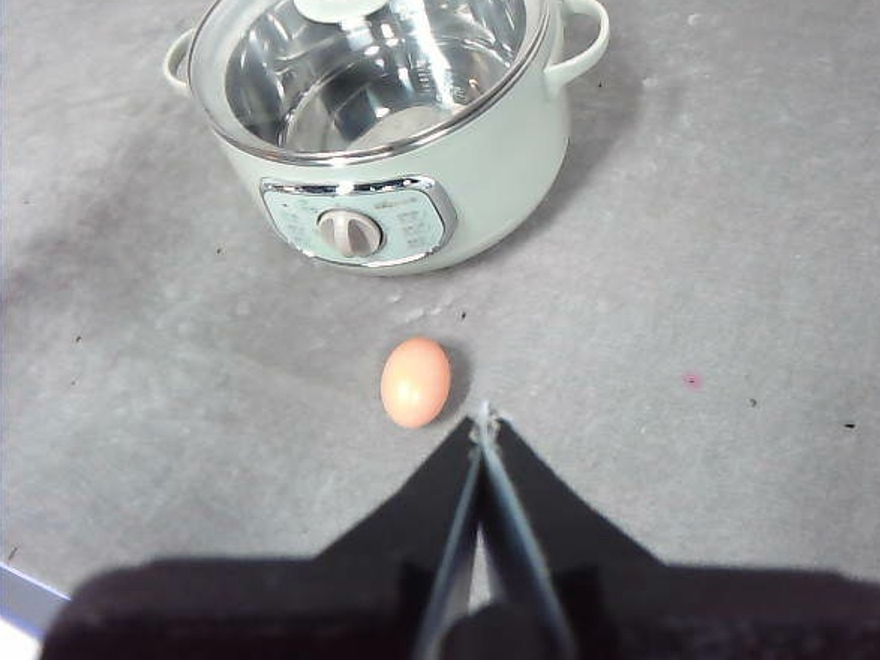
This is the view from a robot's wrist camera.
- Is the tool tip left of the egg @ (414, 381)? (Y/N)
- N
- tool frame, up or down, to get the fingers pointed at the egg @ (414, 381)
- Move the gripper down.
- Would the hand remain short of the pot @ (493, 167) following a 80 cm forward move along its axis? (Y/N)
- N
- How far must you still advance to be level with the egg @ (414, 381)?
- Looks like 251 mm.
